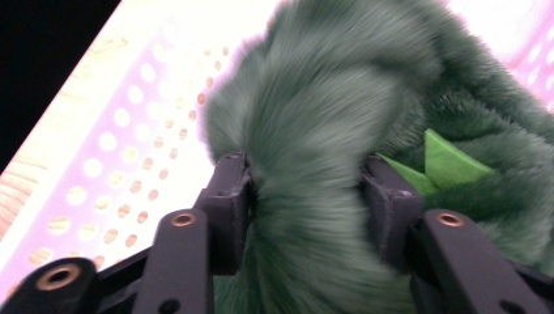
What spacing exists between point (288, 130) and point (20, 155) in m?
0.304

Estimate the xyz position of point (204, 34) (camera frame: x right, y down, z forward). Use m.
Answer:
(-0.049, -0.083, 0.193)

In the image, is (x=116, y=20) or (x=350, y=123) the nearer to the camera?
(x=350, y=123)

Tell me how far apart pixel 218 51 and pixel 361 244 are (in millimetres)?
177

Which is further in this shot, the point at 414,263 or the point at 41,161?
the point at 41,161

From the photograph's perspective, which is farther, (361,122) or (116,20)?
(116,20)

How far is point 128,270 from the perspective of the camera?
64 millimetres

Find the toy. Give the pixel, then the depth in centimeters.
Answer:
(327, 97), 9.0 centimeters

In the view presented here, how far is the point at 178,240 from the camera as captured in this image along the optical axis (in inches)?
2.43

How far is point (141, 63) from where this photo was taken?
0.519 feet

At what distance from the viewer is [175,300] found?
48 millimetres

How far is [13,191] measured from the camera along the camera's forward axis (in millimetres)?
251

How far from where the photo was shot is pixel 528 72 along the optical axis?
0.165 m

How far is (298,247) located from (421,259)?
3.2 centimetres

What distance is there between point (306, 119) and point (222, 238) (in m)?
0.044

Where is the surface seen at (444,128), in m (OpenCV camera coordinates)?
(0.062, -0.010, 0.105)

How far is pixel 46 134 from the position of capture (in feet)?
0.889

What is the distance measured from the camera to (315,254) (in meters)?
0.080
